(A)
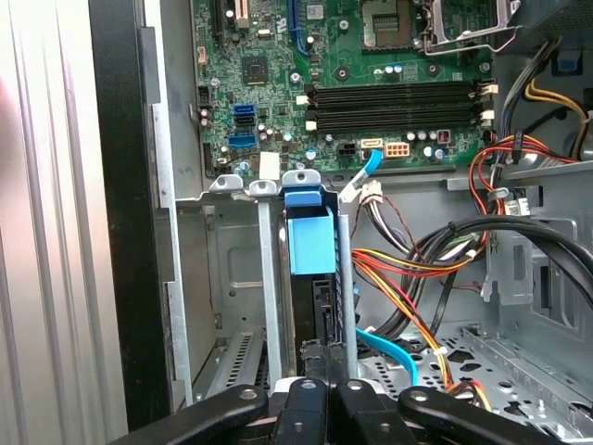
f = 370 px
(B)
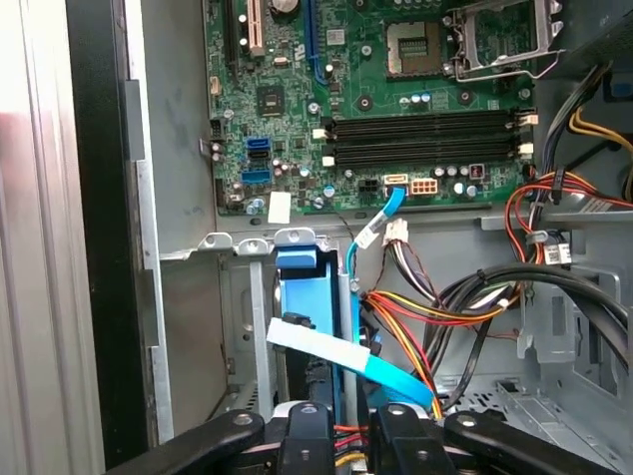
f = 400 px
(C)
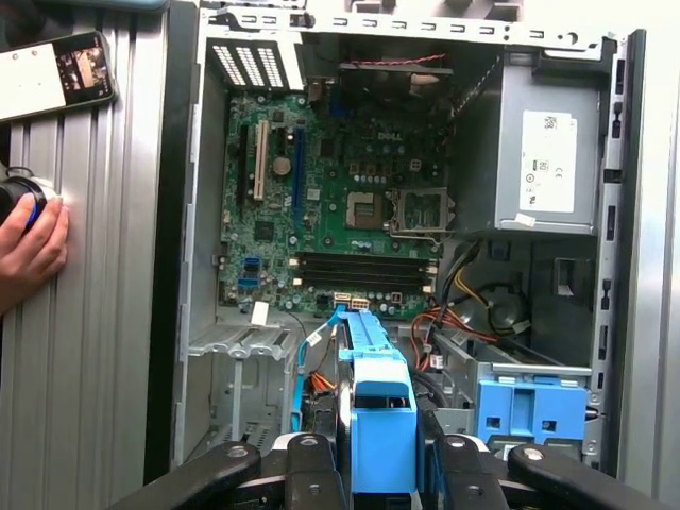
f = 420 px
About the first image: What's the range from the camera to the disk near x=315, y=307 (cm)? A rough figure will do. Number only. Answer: 18
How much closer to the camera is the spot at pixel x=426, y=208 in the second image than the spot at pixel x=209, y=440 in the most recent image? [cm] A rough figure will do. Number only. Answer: 14
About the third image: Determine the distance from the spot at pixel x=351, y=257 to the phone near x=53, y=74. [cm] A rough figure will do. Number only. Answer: 40
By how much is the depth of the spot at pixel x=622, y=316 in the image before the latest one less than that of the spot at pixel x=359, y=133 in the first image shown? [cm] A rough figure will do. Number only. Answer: 12
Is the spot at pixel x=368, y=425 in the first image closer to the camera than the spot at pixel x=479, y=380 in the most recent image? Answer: Yes.
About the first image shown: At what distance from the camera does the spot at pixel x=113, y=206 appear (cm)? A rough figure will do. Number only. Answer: 15
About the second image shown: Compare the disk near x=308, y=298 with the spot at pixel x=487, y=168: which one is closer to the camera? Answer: disk near x=308, y=298
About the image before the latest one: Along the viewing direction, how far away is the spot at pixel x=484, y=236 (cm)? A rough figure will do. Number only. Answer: 32
